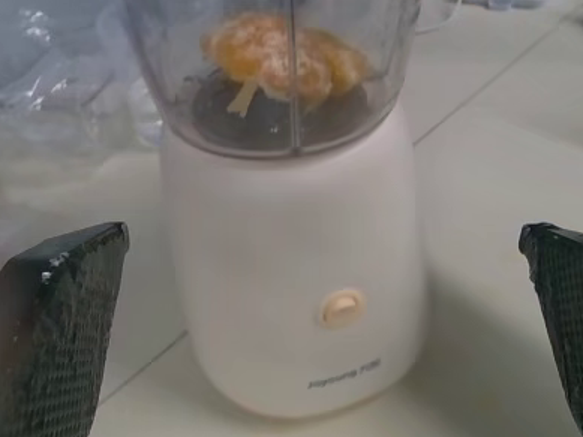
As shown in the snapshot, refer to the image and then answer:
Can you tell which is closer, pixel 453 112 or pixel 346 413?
pixel 346 413

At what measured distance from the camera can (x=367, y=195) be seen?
0.818ft

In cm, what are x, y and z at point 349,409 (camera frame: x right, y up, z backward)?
(3.0, -9.9, -31.2)

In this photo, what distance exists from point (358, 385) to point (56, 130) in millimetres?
332

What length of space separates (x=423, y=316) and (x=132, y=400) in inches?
6.62

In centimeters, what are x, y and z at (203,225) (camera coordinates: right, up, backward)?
(-3.7, -0.3, -24.8)

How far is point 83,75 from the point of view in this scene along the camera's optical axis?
1.662 ft

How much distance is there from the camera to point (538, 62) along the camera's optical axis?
0.538 m

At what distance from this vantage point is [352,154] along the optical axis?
0.793 feet

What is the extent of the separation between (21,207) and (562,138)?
42.4cm

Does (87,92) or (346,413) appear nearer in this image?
(346,413)

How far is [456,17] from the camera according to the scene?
0.621 metres

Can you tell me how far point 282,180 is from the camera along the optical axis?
234 mm

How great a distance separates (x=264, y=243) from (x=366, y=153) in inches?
2.22

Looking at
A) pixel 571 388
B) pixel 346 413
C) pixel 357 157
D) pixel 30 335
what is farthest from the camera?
pixel 346 413

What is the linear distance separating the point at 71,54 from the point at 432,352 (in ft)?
1.323

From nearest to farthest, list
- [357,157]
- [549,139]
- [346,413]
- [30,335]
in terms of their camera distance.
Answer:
1. [30,335]
2. [357,157]
3. [346,413]
4. [549,139]

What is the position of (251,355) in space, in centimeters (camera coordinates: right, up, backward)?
(-2.0, -6.6, -28.8)

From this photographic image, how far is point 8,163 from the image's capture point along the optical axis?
480mm

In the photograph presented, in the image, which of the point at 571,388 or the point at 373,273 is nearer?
the point at 571,388

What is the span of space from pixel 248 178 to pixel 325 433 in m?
0.146

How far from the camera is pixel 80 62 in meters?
0.512

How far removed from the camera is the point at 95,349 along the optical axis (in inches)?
3.27
